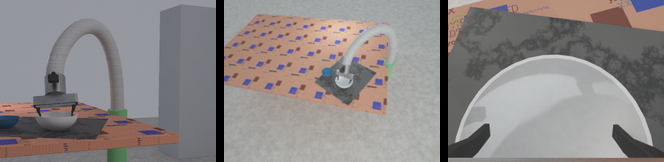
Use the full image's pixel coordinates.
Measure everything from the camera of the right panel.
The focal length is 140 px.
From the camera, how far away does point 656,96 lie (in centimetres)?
14.7

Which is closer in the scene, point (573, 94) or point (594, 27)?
point (573, 94)

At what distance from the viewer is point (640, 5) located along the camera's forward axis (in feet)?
0.593

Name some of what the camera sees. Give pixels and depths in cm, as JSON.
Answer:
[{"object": "bowl", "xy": [553, 111], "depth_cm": 14.5}]

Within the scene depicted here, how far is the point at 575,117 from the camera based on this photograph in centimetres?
14.2

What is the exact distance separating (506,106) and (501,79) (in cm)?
3.1

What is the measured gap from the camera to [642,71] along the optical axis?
0.510 ft

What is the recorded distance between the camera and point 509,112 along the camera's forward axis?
13.7 cm

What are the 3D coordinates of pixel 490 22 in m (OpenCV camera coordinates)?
(-0.087, -0.077, 0.184)

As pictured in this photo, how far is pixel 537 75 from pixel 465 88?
0.093m

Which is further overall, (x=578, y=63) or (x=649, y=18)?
(x=649, y=18)

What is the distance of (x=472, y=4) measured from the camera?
0.642ft

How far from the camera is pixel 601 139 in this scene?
0.130 metres

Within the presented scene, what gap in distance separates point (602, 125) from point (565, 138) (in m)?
0.038

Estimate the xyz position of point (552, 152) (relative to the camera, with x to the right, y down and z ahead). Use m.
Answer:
(-0.003, 0.069, 0.135)

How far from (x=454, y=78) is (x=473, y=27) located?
0.234ft

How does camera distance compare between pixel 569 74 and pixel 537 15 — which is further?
pixel 537 15

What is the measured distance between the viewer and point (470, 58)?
17.1cm
